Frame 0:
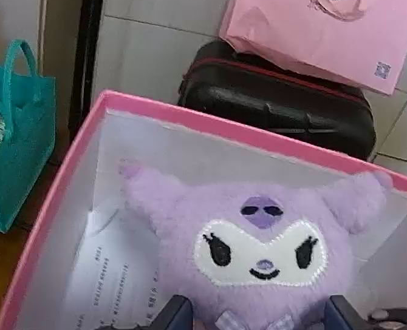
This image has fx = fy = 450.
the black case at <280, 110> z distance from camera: 752 millimetres.
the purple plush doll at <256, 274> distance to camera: 148 millimetres.
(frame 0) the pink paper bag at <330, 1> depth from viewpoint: 713 millimetres.
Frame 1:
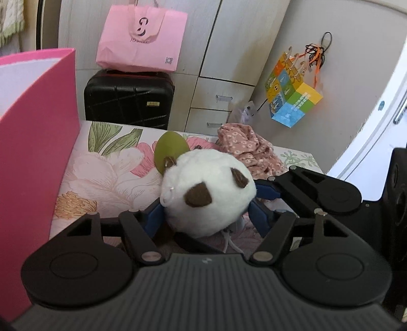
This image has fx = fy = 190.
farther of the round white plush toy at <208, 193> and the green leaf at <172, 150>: The green leaf.
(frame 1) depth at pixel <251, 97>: 1072 millimetres.
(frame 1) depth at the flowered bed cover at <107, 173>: 183 millimetres.
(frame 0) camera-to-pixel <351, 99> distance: 802 millimetres.
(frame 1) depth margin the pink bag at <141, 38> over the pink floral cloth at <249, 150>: 373 millimetres.
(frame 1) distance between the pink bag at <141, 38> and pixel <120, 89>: 209 millimetres.
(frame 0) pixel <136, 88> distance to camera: 992 millimetres.
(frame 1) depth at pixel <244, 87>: 1010 millimetres.
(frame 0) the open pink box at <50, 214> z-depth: 178 millimetres.
